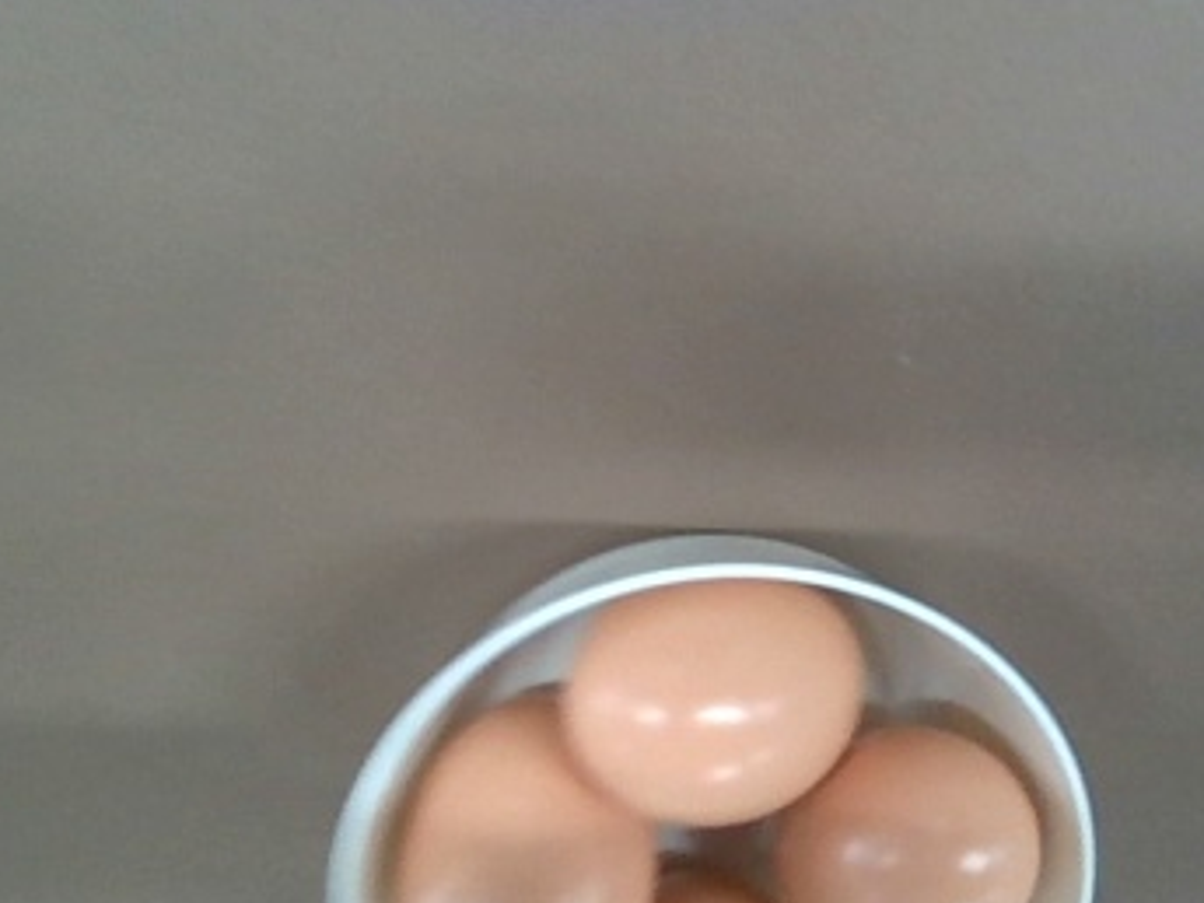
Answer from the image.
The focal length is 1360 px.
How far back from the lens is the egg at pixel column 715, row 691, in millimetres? The camera is separated from the egg at pixel column 715, row 691 by 196 millimetres.
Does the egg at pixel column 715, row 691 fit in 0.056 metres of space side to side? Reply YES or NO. YES
